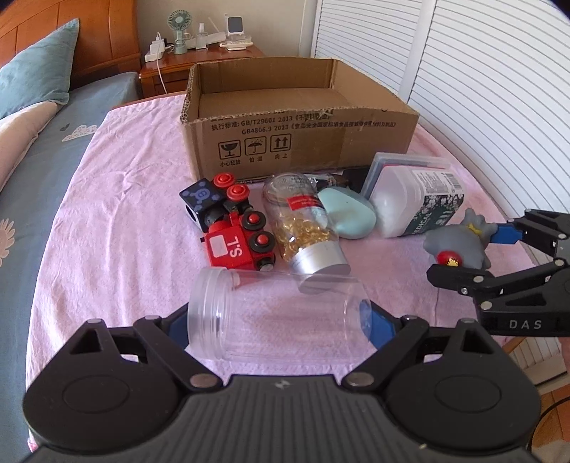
What is the depth value of the mint oval case at 351,217? Answer: It's roughly 0.222 m from the lens.
I want to know how far the pink cloth at 125,214 is from the camera. Answer: Approximately 0.236 m.
Depth-wise, which is further back, the spot at pixel 163,135 or the open cardboard box at 299,118? Answer: The spot at pixel 163,135 sits farther back.
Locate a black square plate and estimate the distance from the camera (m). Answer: I can't answer that: there isn't a black square plate in the photo.
